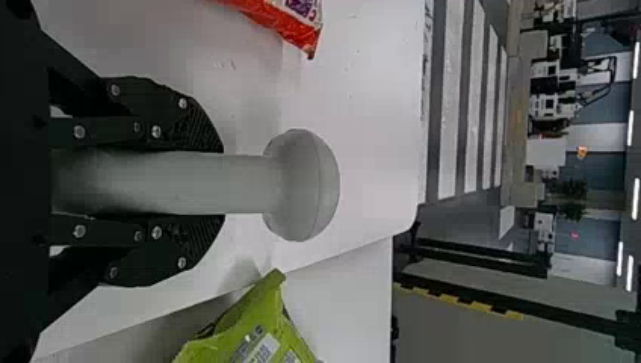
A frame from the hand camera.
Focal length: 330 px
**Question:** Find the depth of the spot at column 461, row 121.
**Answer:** 350.5 centimetres.

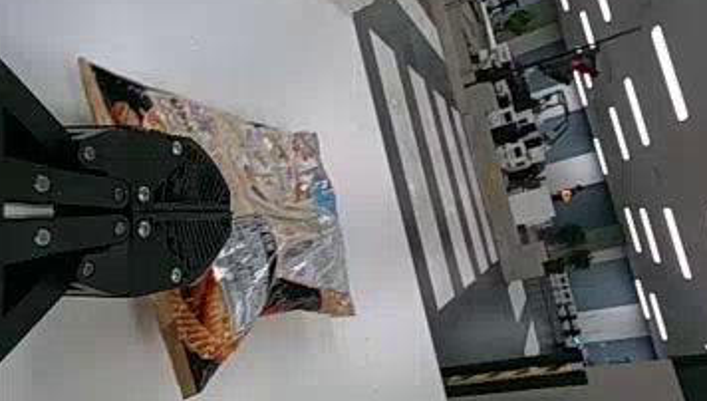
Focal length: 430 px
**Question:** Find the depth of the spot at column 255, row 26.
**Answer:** 43.4 centimetres.

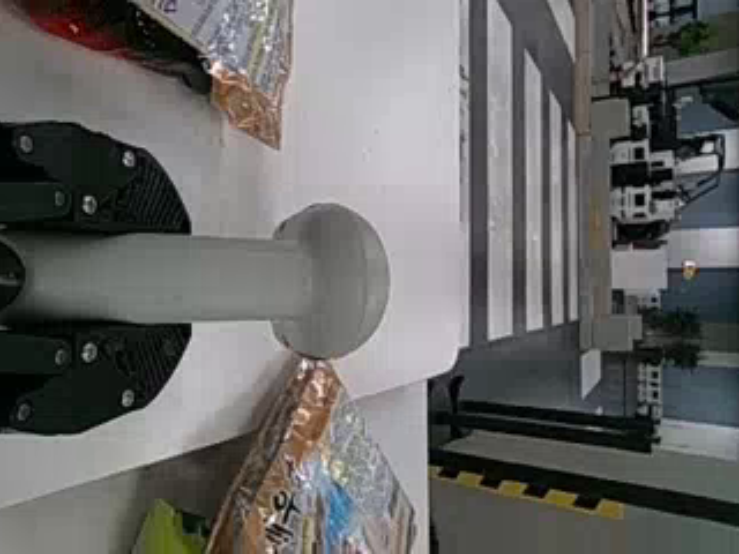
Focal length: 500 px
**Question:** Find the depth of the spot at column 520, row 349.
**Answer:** 380.8 centimetres.

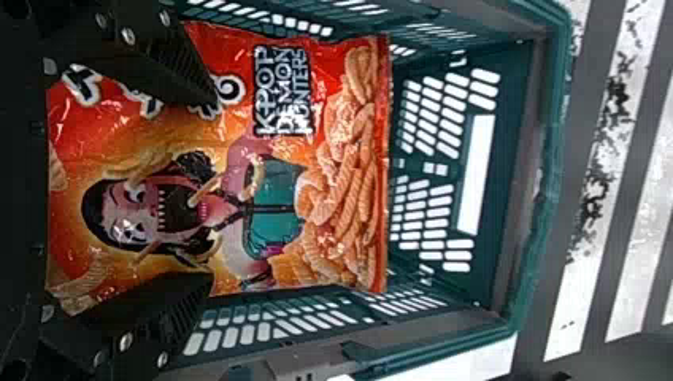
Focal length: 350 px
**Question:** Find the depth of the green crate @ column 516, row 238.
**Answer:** 22.1 centimetres.

